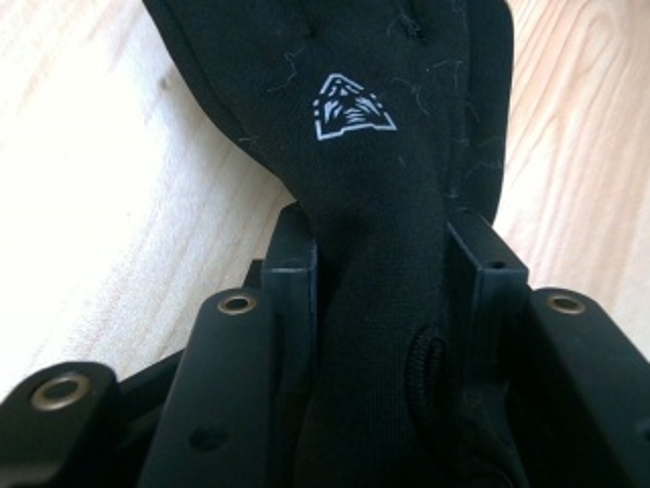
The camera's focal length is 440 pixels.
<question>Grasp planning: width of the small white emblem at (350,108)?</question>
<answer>Somewhere near 1.4 centimetres.</answer>
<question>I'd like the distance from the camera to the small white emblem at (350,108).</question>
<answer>The depth is 9.3 centimetres.</answer>
